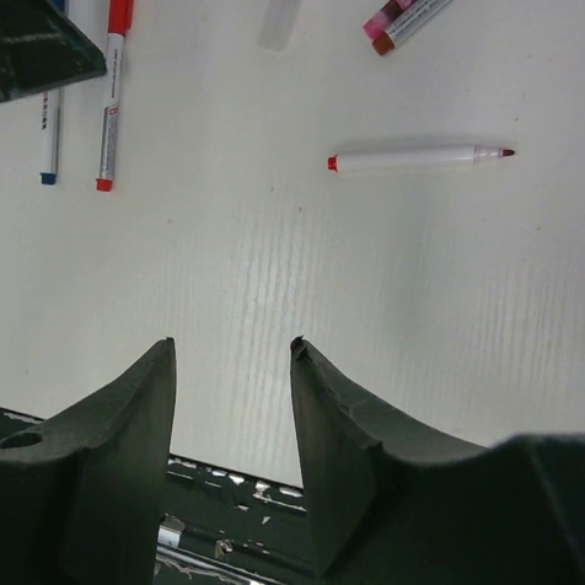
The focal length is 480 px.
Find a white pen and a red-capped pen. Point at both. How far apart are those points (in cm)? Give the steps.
White pen: at (436, 155), depth ≈ 23.7 cm
Red-capped pen: at (119, 22), depth ≈ 30.1 cm
Difference in the image plane ≈ 20.2 cm
Depth difference = 30.1 - 23.7 = 6.4 cm
Total distance = √(difference in the image plane² + depth difference²) = √(20.2² + 6.4²) = 21.2 cm
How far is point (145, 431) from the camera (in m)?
0.094
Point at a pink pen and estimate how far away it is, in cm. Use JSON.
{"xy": [384, 19], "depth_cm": 24.2}
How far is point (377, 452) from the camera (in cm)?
6.3
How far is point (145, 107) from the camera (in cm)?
30.6
